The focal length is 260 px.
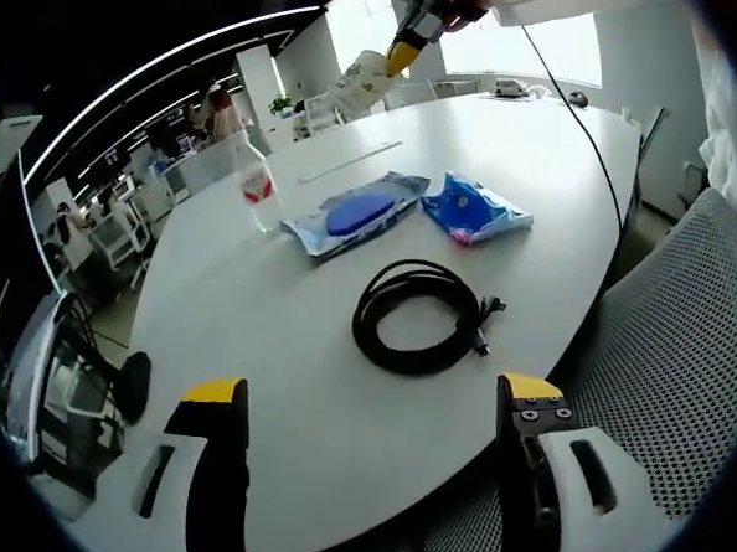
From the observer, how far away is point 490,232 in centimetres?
27.0

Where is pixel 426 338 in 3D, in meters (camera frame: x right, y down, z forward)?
(0.048, 0.052, 0.210)

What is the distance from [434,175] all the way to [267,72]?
595.0 cm

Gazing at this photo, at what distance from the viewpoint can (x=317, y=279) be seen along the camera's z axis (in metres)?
0.30

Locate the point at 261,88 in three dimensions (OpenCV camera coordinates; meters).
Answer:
(-2.303, -3.927, 4.168)

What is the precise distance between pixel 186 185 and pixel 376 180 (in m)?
0.97

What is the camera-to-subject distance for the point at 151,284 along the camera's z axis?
1.351 feet

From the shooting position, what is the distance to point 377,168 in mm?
527

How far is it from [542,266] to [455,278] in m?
0.10

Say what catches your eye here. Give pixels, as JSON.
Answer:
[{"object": "coiled black cable", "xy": [418, 315]}]

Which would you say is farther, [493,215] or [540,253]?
[493,215]

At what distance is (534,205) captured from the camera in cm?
30.9

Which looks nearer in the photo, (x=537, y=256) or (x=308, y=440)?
(x=308, y=440)

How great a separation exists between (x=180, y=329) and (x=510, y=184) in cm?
54.4

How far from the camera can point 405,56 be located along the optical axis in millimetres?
219

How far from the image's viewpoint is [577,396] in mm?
134

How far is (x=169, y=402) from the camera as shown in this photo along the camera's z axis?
0.20 m

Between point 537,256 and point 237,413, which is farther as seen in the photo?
point 537,256
